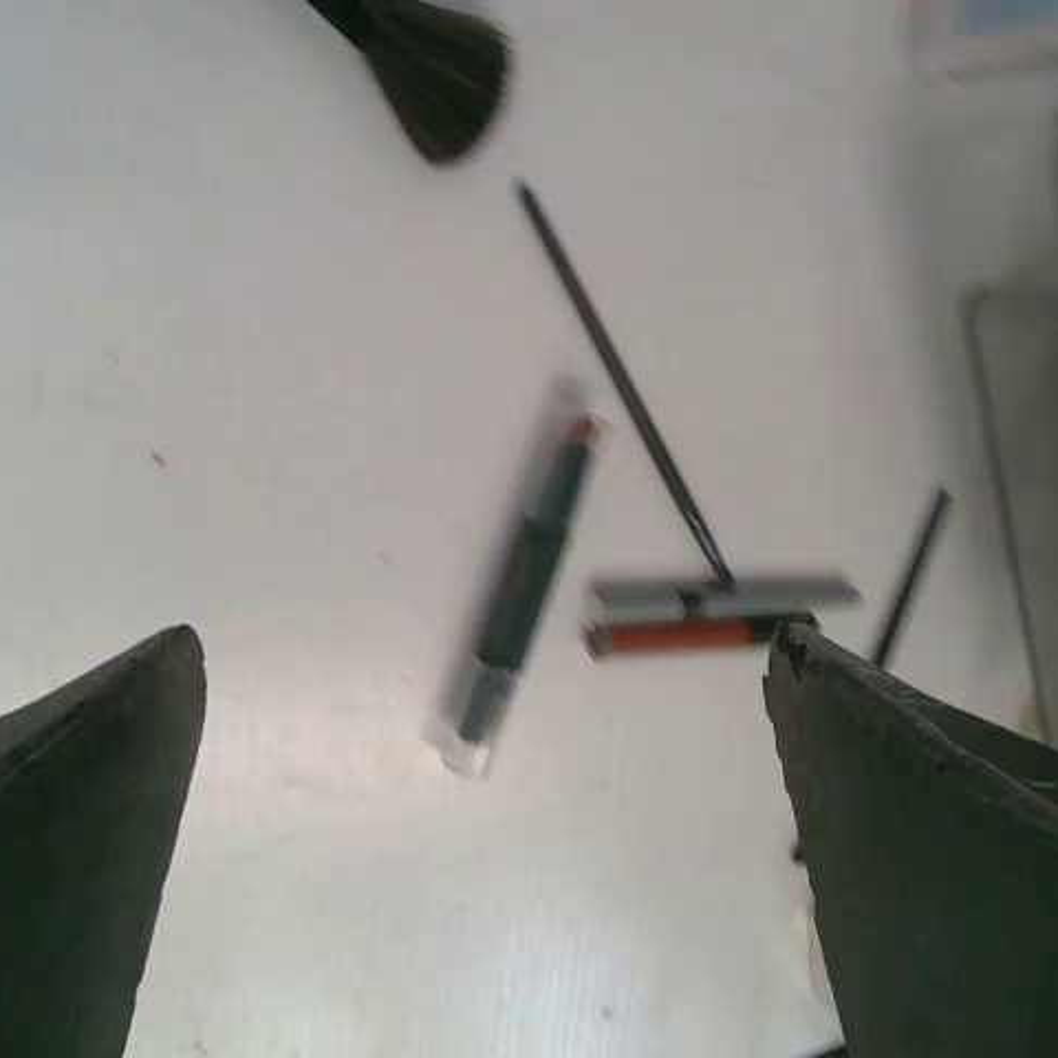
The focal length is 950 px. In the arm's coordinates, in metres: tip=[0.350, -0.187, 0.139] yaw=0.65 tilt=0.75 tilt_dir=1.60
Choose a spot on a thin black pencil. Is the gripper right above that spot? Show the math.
Thin black pencil: pixel (532, 203)
Going straight down, the gripper lands at: (261, 479)
Offset right in the picture ≈ 0.086 m
Offset up in the picture ≈ 0.073 m
Picture right, in the arm's axes = (cos(yaw), sin(yaw)) = (cos(0.65), sin(0.65)) = (0.796, 0.605)
Picture up, in the arm's axes = (-sin(yaw), cos(yaw)) = (-0.605, 0.796)
Move = offset right × picture right + offset up × picture up = 0.086 × (0.796, 0.605) + 0.073 × (-0.605, 0.796) = (0.024, 0.110) m
Goal = tip + move = (0.350, -0.187) + (0.024, 0.110) = (0.374, -0.077) m
Distance to move = √(0.024² + 0.110²) = 0.113 m
Lined up (within 0.02 m)? 0.113 ≥ 0.02, so no
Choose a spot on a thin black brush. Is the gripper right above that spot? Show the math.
Thin black brush: pixel (433, 49)
Going straight down, the gripper lands at: (261, 479)
Offset right in the picture ≈ 0.049 m
Offset up in the picture ≈ 0.109 m
Picture right, in the arm's axes = (cos(yaw), sin(yaw)) = (cos(0.65), sin(0.65)) = (0.796, 0.605)
Picture up, in the arm's axes = (-sin(yaw), cos(yaw)) = (-0.605, 0.796)
Move = offset right × picture right + offset up × picture up = 0.049 × (0.796, 0.605) + 0.109 × (-0.605, 0.796) = (-0.027, 0.116) m
Goal = tip + move = (0.350, -0.187) + (-0.027, 0.116) = (0.323, -0.071) m
Distance to move = √((-0.027)² + 0.116²) = 0.119 m
Lined up (within 0.02 m)? 0.119 ≥ 0.02, so no
